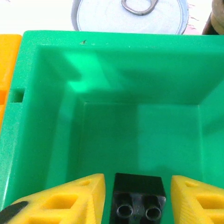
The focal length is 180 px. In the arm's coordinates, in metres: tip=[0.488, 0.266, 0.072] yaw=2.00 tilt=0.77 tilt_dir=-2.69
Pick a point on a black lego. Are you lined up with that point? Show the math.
Black lego: pixel (138, 193)
Going straight down, the gripper lands at: (138, 184)
Gap right in the image ≈ 0.000 m
Gap up in the image ≈ -0.003 m
Image right, in the arm's axes = (cos(yaw), sin(yaw)) = (cos(2.00), sin(2.00)) = (-0.416, 0.909)
Image up, in the arm's axes = (-sin(yaw), cos(yaw)) = (-0.909, -0.416)
Move = gap right × image right + gap up × image up = 0.000 × (-0.416, 0.909) + (-0.003) × (-0.909, -0.416) = (0.003, 0.001) m
Goal = tip + move = (0.488, 0.266) + (0.003, 0.001) = (0.491, 0.267) m
Length of the move = √(0.003² + 0.001²) = 0.003 m
Lined up (within 0.02 m)? 0.003 < 0.02, so yes
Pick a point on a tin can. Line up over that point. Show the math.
Tin can: pixel (130, 14)
Going straight down, the gripper lands at: (138, 184)
Gap right in the image ≈ -0.005 m
Gap up in the image ≈ 0.104 m
Image right, in the arm's axes = (cos(yaw), sin(yaw)) = (cos(2.00), sin(2.00)) = (-0.416, 0.909)
Image up, in the arm's axes = (-sin(yaw), cos(yaw)) = (-0.909, -0.416)
Move = gap right × image right + gap up × image up = -0.005 × (-0.416, 0.909) + 0.104 × (-0.909, -0.416) = (-0.092, -0.048) m
Goal = tip + move = (0.488, 0.266) + (-0.092, -0.048) = (0.396, 0.218) m
Length of the move = √((-0.092)² + (-0.048)²) = 0.104 m
Lined up before the move (within 0.02 m)? 0.104 ≥ 0.02, so no
